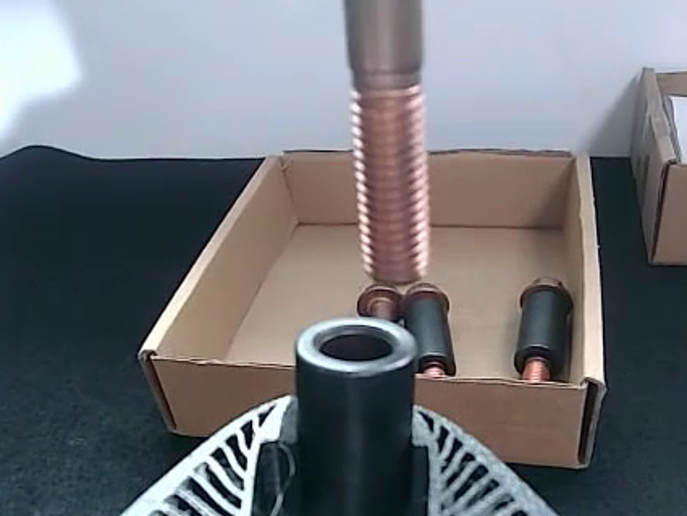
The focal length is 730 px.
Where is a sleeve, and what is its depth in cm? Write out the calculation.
Pixel: (356, 492)
Endpoints: (297, 439), (411, 440)
Size in pixels = √((411 − 297)² + (440 − 439)²) = 114 px
True size ≈ 1.8 cm
Distance from the camera = focal length × true size / size in pixels = 730 × 1.8 / 114 = 11.5 cm
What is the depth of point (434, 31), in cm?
38.4
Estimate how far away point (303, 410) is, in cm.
11.7
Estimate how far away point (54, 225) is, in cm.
40.8
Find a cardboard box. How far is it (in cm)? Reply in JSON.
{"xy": [225, 376], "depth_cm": 24.4}
